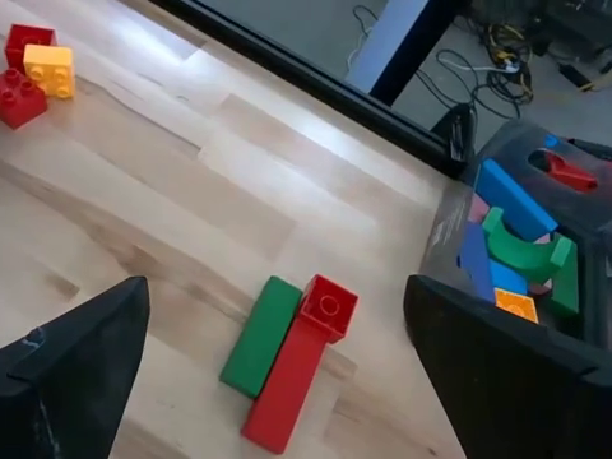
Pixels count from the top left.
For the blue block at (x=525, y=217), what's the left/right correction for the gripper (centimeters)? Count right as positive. 21.3
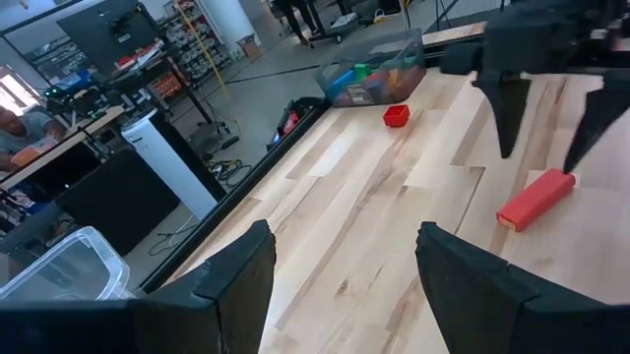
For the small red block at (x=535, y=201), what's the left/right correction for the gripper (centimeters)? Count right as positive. 19.0
